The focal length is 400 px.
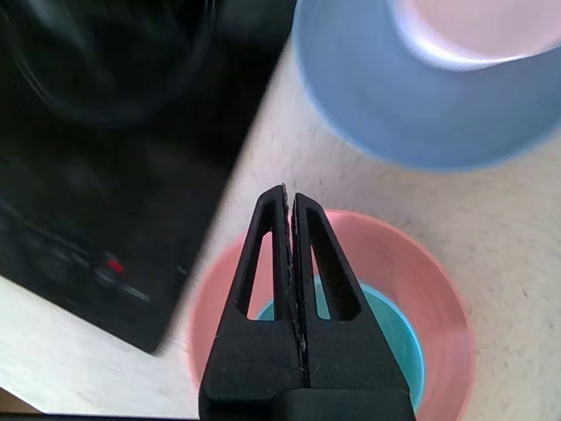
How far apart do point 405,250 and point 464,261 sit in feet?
0.135

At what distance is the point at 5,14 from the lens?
339 mm

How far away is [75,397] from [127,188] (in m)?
0.189

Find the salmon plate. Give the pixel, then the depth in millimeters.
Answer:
[405, 269], 290 millimeters

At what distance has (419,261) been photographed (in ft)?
0.936

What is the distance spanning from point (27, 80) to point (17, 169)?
81 mm

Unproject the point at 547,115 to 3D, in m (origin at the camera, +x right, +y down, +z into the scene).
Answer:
(0.171, -0.061, 0.269)

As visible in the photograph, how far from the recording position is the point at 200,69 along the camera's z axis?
322mm

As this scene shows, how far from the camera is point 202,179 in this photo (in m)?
0.322

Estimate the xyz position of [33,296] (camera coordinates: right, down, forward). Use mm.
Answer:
(-223, 77, 337)

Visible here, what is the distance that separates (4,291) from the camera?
34.2 centimetres

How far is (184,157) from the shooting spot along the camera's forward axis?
0.324m

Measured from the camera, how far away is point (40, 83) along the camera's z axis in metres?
0.337

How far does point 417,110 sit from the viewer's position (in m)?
0.293

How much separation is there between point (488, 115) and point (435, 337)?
0.155 m
